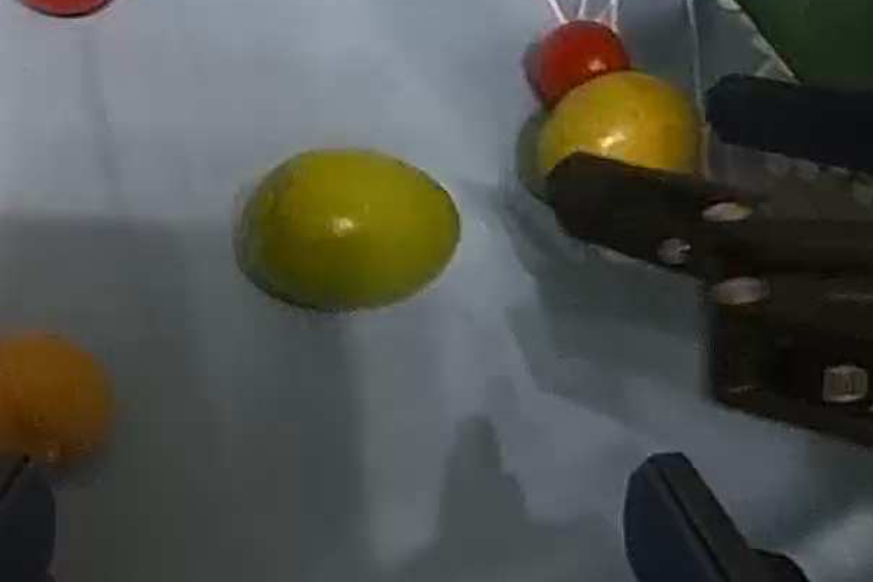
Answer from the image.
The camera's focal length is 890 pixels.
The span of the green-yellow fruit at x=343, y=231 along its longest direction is two inches.
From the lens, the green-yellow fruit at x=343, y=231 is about seven inches away.
